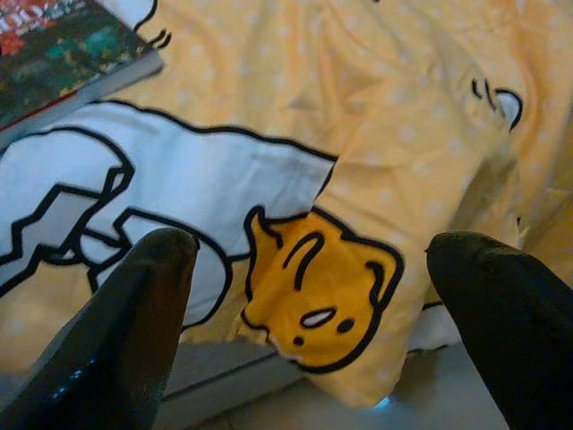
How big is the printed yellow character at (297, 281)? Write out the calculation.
Actual size ≈ 10.0 cm
Edges: (252, 257), (377, 324)
Apparent size = √((377 - 252)² + (324 - 257)²) = 142 px
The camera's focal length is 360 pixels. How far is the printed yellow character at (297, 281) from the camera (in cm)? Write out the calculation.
Depth = focal length × actual size / apparent size = 360 × 10.0 / 142 = 25.4 cm
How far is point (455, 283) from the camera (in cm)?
9.1
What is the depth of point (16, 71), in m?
0.270
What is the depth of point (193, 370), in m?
0.408
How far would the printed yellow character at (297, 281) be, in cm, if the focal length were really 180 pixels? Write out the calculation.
Depth = focal length × actual size / apparent size = 180 × 10.0 / 142 = 12.7 cm
